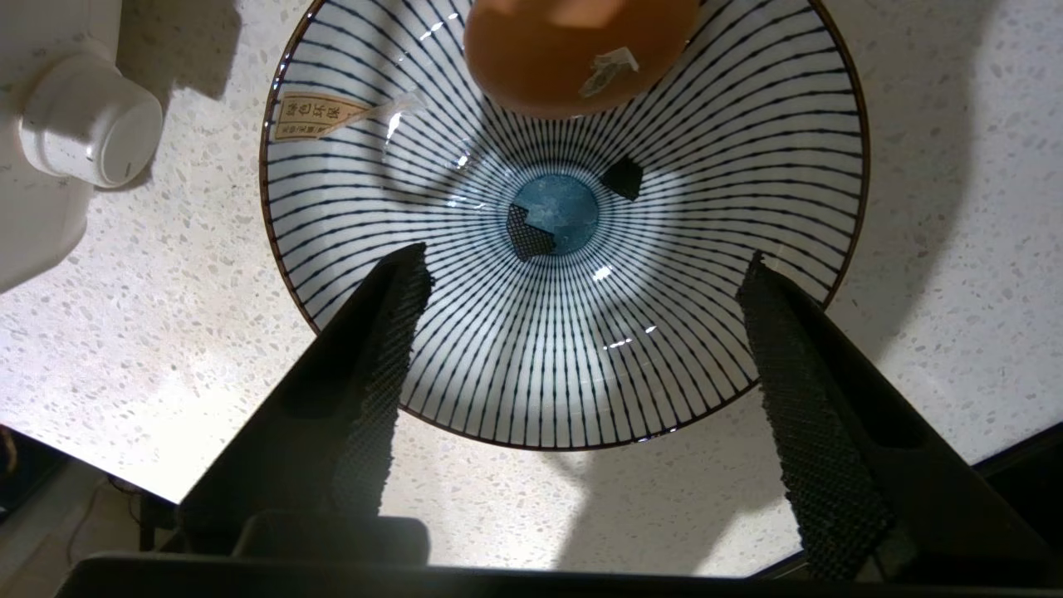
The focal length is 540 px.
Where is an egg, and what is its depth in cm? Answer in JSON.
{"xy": [566, 56], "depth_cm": 12.2}
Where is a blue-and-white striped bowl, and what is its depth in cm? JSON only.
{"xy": [581, 347], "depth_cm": 21.8}
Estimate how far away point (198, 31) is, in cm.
16.8
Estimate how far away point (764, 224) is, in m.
0.183
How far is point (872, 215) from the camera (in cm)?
19.2
